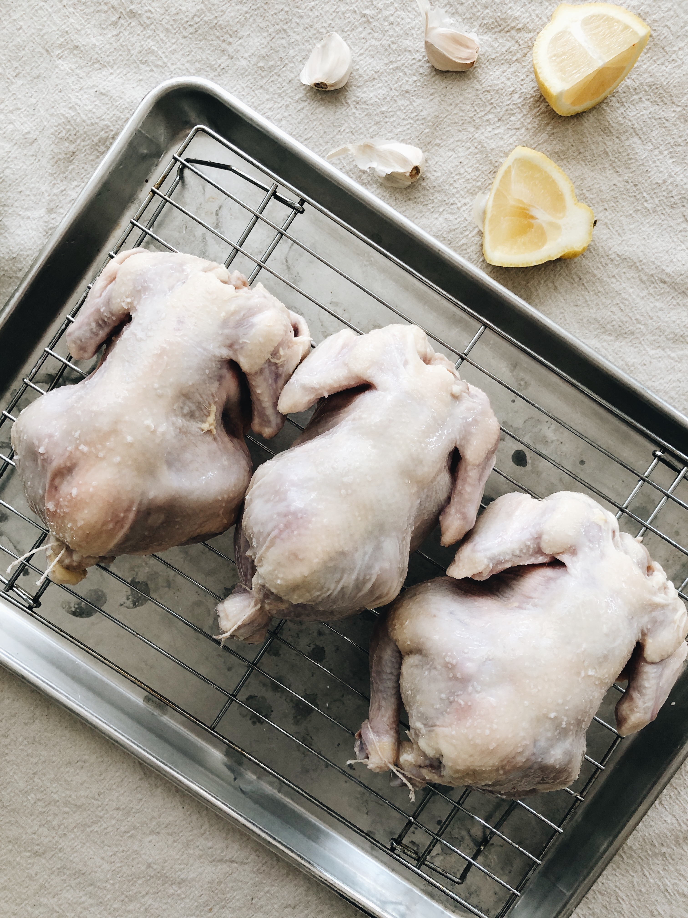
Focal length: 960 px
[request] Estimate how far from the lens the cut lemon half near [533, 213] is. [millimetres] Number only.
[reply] 451
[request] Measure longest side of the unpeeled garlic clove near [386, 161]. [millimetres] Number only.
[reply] 44
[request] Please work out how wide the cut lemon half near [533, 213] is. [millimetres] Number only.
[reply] 55
